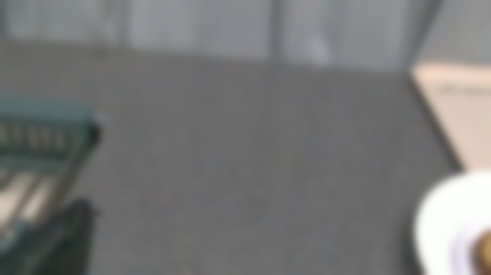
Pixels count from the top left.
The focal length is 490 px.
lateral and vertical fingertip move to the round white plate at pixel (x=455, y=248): right by 16.4 centimetres / down by 21.7 centimetres
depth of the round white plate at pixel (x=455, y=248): 39.9 centimetres
